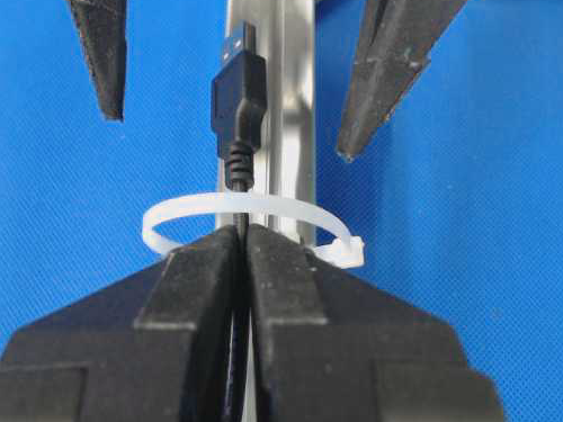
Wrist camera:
Q1. Measured from the camera, is the surface at 502,111 farther than the surface at 8,396? Yes or no?
A1. Yes.

Q2. Distance of the surface at 524,272 from camera < 16 cm? Yes or no?
A2. No.

Q3. Tell me the distance between the camera and the surface at 435,106. Give it in cm. Tell me briefly.
A3. Depth: 26.1 cm.

Q4. Can you tell if the surface at 450,65 is closer to the camera than the surface at 148,337? Yes or no?
A4. No.

Q5. Compute the depth of the surface at 331,323 in camera coordinates. Give it in cm. Answer in a sentence.
A5. That's 9.5 cm.

Q6. What is the distance between the surface at 331,323 and the surface at 524,272, measured point to point? Give it in cm. Answer in a sentence.
A6. It's about 15.8 cm.

